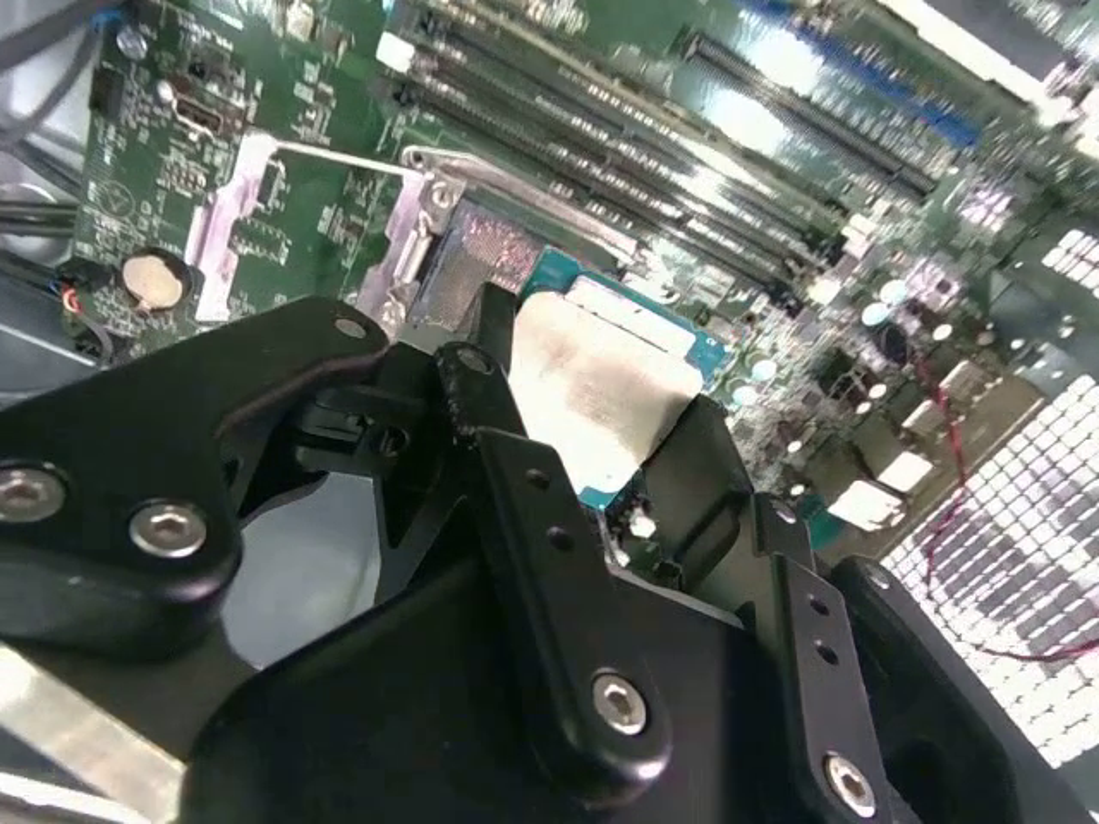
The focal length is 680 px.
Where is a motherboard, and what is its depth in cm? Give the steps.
Location: (811, 181)
Edge pixels: (97, 265), (1020, 265)
Span in pixels = 1020 - 97 = 923 px
Real span ≈ 31.8 cm
Depth = focal length · real span / span in pixels = 680 · 31.8 / 923 = 23.4 cm
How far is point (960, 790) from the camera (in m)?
0.09
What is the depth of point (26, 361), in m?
0.23
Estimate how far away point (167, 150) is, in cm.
21.6
